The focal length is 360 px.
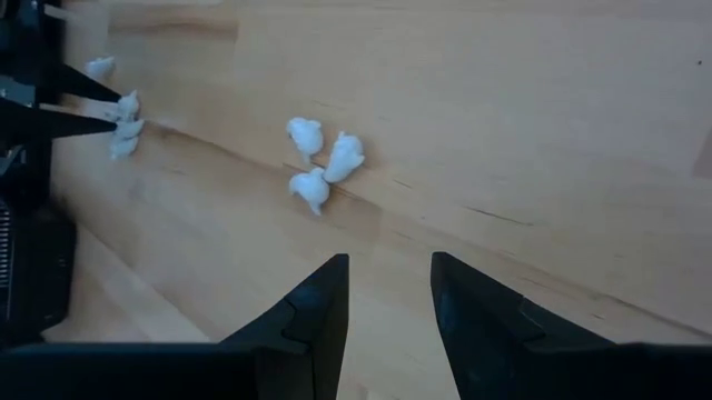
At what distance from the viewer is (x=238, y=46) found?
235 millimetres

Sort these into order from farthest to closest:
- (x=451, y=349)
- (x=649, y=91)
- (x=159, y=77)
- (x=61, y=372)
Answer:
(x=159, y=77)
(x=649, y=91)
(x=451, y=349)
(x=61, y=372)

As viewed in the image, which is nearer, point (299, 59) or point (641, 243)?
point (641, 243)

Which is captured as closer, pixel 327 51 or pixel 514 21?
pixel 514 21

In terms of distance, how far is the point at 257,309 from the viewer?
230 mm

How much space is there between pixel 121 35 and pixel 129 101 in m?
0.070

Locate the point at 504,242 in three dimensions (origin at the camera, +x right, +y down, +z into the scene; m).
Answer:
(0.058, 0.016, 0.144)

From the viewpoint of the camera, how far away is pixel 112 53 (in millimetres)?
339

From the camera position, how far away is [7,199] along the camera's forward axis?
1.264 ft

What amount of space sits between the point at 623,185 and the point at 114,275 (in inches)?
16.09

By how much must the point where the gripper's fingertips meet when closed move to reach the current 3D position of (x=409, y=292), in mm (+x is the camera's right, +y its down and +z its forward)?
(13, 24, 59)

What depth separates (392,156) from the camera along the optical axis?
172mm

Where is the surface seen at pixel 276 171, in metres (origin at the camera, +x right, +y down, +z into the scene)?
(-0.050, -0.019, 0.218)

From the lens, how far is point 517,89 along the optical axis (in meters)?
0.140

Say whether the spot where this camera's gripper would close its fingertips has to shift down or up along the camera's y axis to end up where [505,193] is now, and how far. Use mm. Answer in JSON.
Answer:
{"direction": "up", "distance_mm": 22}

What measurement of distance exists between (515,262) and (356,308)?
0.083 meters

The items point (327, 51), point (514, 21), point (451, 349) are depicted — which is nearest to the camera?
point (451, 349)

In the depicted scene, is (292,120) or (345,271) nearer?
(345,271)

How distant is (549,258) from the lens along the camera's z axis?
0.135m

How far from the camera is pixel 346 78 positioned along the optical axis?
7.34 inches

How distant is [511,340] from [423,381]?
119 mm

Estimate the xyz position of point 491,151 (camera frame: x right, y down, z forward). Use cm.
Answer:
(5.4, -2.1, 14.6)

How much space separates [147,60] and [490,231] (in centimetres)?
31.0

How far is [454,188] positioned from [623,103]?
0.066m

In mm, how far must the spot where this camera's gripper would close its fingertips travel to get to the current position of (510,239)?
60

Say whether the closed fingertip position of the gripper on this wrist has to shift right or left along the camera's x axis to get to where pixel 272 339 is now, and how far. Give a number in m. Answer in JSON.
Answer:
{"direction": "left", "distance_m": 0.024}

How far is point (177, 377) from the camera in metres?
0.035
